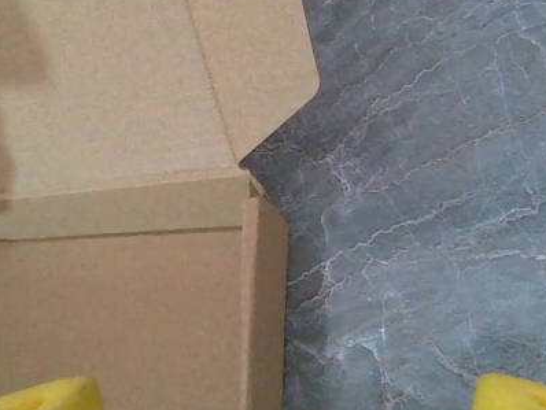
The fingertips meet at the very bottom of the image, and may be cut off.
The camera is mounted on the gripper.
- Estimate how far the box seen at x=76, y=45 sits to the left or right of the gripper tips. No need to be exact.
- 7 cm left
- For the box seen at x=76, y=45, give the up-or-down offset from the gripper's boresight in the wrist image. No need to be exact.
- 4 cm up
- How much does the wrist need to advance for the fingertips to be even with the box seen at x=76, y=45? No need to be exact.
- 12 cm
